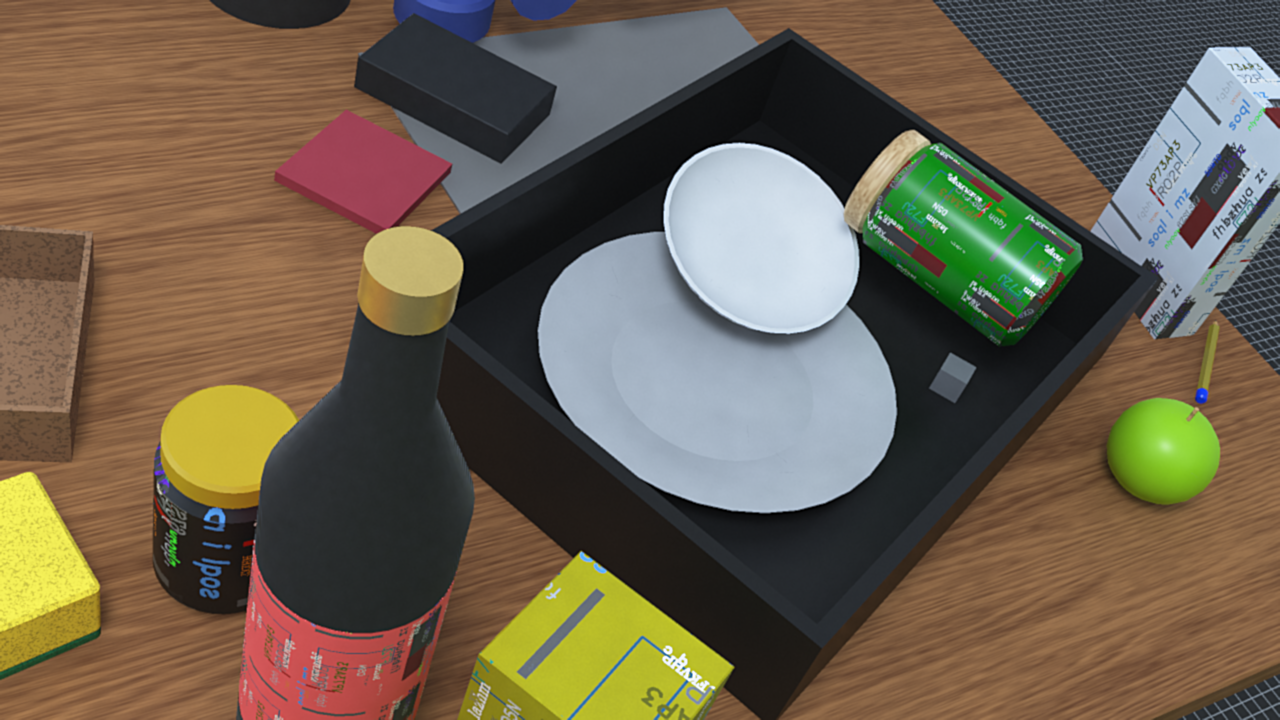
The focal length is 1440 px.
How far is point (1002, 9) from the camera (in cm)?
309.9
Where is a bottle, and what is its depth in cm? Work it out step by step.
Position in the image: (363, 510)
Opposite edges: (264, 466), (473, 489)
Size in the image = sqrt((473 - 264)**2 + (489 - 466)**2) = 210 px
Physical size ~ 7.3 cm
Depth = focal length * physical size / size in the image = 1440 * 7.3 / 210 = 50.1 cm
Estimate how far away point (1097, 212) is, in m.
1.08
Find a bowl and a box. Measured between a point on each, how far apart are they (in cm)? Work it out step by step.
Bowl: at (760, 238), depth ~ 90.9 cm
Box: at (1201, 191), depth ~ 94.4 cm
Difference in the image plane ~ 29.3 cm
Depth difference = 94.4 - 90.9 = 3.5 cm
Straight-line distance = sqrt(difference in the image plane**2 + depth difference**2) = sqrt(29.3**2 + 3.5**2) = 29.5 cm
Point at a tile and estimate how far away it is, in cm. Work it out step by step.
Position in the image: (363, 172)
Opposite edges: (307, 143), (421, 202)
Size in the image = sqrt((421 - 307)**2 + (202 - 143)**2) = 128 px
Physical size ~ 8.2 cm
Depth = focal length * physical size / size in the image = 1440 * 8.2 / 128 = 92.2 cm
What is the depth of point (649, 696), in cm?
56.4
